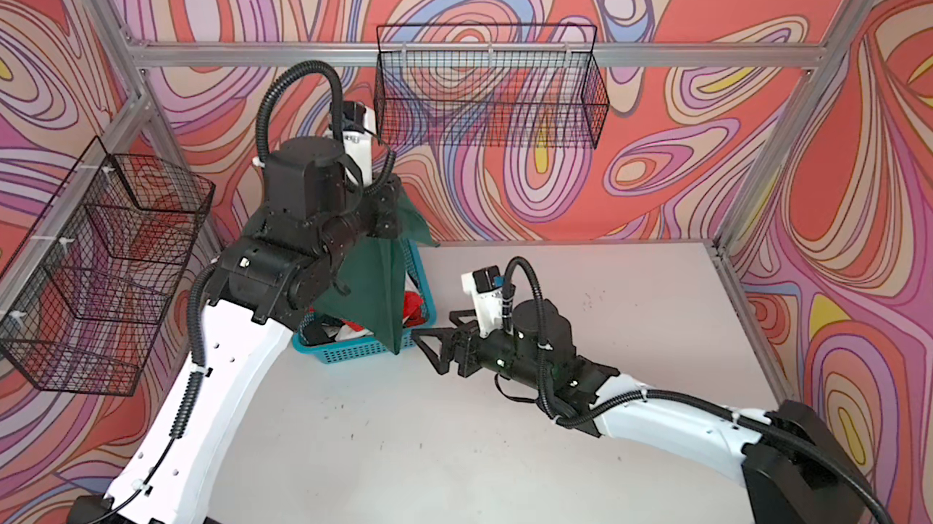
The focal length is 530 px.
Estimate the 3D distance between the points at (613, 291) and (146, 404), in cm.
96.6
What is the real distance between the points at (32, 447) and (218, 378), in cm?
49.3
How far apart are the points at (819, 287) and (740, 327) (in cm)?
17.6
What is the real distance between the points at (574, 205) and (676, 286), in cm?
28.7
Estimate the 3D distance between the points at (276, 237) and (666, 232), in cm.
106.2
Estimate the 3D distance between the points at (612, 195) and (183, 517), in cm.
105.4
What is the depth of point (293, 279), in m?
0.45
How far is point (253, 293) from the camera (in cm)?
44.1
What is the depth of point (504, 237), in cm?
128.9
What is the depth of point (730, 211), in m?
1.25
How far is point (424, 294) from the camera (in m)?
1.02
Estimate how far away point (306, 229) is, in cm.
47.4
